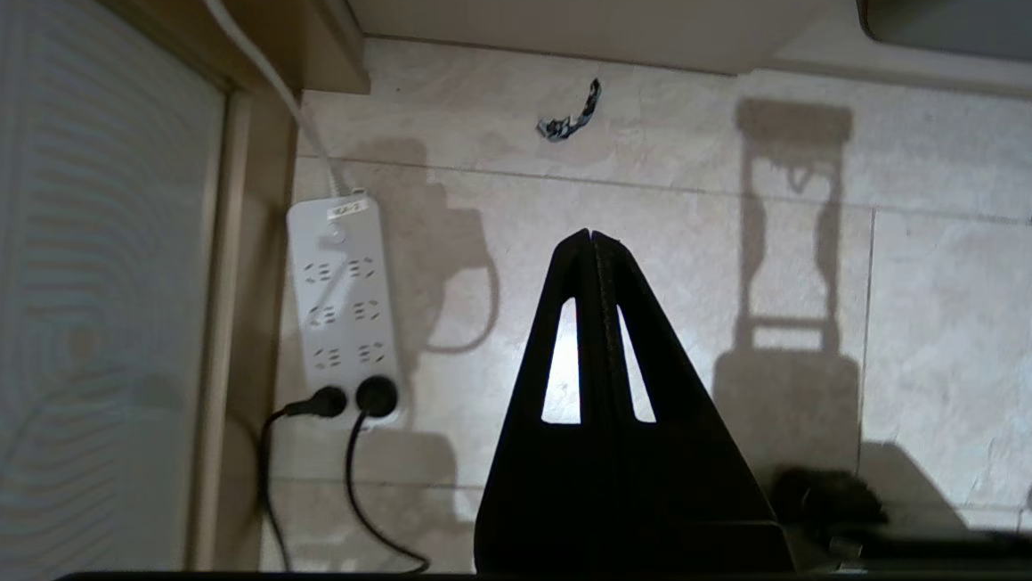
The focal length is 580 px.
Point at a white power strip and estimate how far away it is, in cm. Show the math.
Pixel: (332, 224)
Endpoints: (329, 199), (355, 389)
Span in pixels = √((355 - 329)² + (389 - 199)²) = 192 px
Real span ≈ 17.6 cm
Distance = focal length · real span / span in pixels = 580 · 17.6 / 192 = 53.2 cm
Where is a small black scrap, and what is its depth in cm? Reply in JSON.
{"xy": [554, 128], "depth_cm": 58.6}
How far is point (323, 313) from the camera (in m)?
0.529
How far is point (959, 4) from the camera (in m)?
0.494
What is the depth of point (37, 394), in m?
0.289
